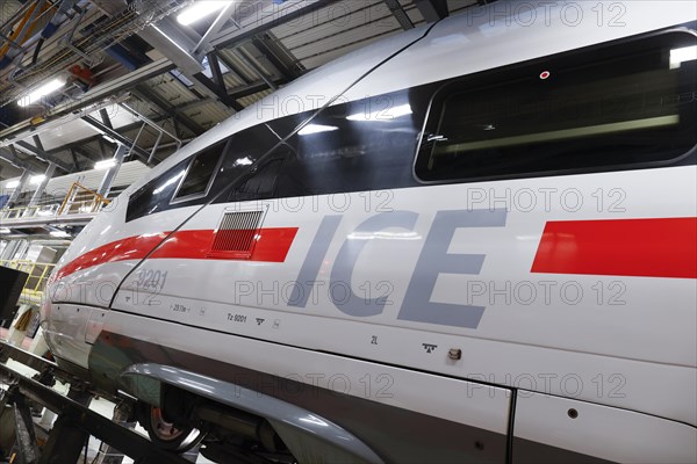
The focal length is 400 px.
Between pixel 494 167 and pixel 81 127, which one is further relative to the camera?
pixel 81 127

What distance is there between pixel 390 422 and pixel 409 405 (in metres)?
0.12

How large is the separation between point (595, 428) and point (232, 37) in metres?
5.89

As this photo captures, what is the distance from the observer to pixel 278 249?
1959 mm

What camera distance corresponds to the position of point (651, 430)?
1096 mm

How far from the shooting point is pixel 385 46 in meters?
2.38

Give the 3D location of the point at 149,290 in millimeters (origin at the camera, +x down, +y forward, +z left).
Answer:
(350, 2357, 1189)

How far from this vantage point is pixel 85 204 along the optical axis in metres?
14.2

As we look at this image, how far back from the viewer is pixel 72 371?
309 centimetres

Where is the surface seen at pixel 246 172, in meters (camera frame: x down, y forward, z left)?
(-0.36, 2.40, 0.62)

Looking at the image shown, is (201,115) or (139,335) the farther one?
(201,115)

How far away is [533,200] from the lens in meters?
1.42

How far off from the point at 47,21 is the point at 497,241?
28.2ft

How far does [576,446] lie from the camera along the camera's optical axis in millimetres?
1176

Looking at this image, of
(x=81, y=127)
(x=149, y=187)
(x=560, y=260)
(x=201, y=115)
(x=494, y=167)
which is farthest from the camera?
(x=81, y=127)

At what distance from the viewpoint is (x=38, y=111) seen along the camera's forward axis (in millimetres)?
9469

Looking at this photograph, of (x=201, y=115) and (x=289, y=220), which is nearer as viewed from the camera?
(x=289, y=220)

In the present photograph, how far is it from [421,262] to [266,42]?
19.3 ft

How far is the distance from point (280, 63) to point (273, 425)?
626 centimetres

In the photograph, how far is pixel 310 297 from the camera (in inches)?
69.0

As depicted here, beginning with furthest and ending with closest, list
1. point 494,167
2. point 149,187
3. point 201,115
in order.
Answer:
point 201,115 > point 149,187 > point 494,167

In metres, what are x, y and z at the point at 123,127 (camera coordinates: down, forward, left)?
(-3.18, 11.95, 6.80)

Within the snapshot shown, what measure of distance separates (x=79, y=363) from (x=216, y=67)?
16.0 feet
